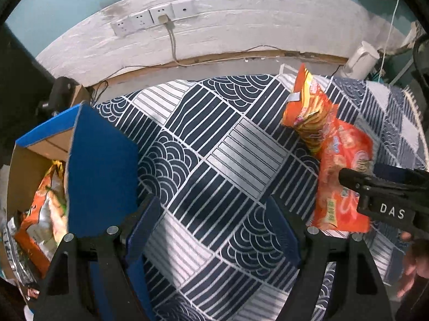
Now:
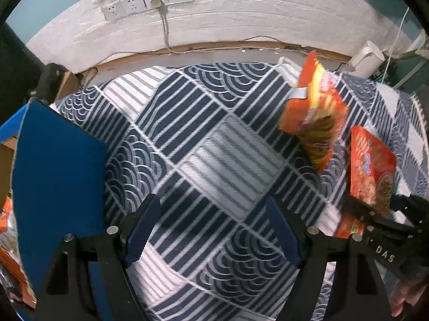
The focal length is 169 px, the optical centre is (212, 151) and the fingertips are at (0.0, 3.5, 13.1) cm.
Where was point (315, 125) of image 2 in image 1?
[307, 120]
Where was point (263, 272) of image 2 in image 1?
[278, 246]
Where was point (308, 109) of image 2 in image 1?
[301, 109]
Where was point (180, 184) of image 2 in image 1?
[207, 172]
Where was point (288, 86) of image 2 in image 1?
[287, 92]
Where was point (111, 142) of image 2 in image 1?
[144, 143]
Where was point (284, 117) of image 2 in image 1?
[285, 116]
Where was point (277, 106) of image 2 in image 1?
[279, 108]
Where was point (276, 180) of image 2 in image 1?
[282, 167]
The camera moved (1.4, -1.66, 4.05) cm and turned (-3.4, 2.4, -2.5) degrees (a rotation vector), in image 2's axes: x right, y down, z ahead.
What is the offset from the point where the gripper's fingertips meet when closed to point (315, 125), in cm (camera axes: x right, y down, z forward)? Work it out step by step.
In image 1: (307, 120)
Lens distortion: too large to triangulate
Estimated depth: about 11.4 cm
Right of the camera: about 8.1 cm
Down from the camera: about -2.0 cm
From the fingertips = (right, down, depth) - fingertips = (8.1, -2.0, 11.4) - (0.0, 3.5, 13.1) = (8.1, -5.5, -1.7) cm
Between the fingers? no
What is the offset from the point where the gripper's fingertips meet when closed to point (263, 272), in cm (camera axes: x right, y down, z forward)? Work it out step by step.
In image 1: (278, 246)
Lens distortion: too large to triangulate
Estimated depth: about 12.6 cm
Right of the camera: about 4.9 cm
Down from the camera: about 11.8 cm
From the fingertips = (right, down, depth) - fingertips = (4.9, 11.8, 12.6) - (0.0, 3.5, 13.1) = (4.9, 8.3, -0.5) cm
Between the fingers? no
